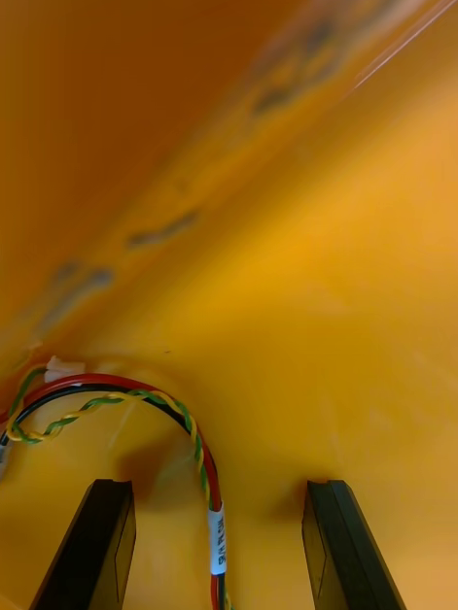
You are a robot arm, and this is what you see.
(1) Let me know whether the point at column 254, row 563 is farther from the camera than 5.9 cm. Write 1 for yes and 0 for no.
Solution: 1
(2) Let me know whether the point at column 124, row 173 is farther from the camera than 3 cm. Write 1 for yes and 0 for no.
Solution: 1
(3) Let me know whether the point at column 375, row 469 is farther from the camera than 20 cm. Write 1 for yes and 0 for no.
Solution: 0
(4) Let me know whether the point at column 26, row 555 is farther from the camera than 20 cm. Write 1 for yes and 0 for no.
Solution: 0
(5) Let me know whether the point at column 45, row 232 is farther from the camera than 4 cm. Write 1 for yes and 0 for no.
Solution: 1
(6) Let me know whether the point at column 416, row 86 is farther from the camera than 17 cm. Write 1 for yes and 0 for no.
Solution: 0
